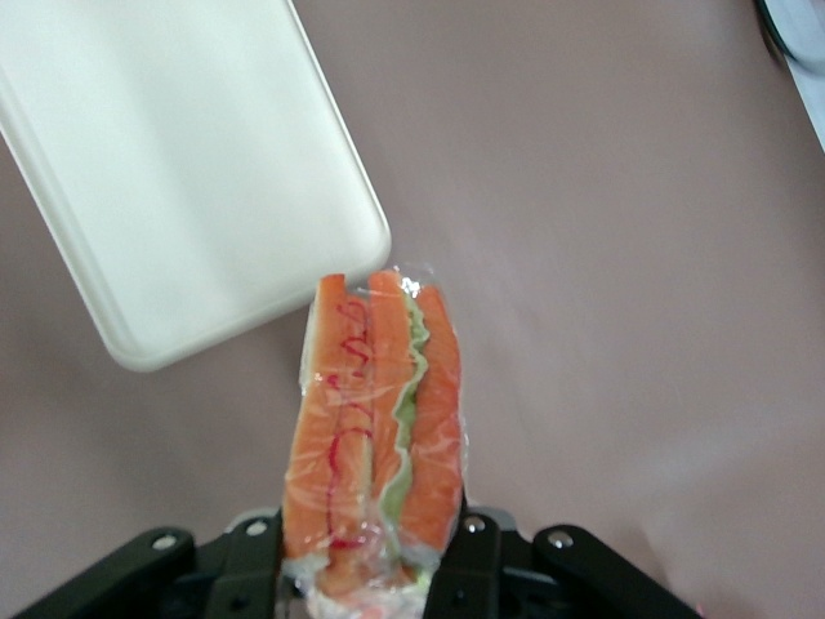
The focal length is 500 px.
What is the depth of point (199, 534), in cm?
45.7
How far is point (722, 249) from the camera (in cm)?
43.7
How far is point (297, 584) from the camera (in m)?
0.11
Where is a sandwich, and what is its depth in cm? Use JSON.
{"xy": [377, 426], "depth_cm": 13.5}
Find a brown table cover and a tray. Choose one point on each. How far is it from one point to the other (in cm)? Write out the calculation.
Brown table cover: at (619, 258), depth ≈ 43.8 cm
Tray: at (195, 168), depth ≈ 42.7 cm
Offset across the image ≈ 37.8 cm
Depth offset = 43.8 - 42.7 = 1.1 cm
Total distance = √(offset across the image² + depth offset²) = √(37.8² + 1.1²) = 37.8 cm
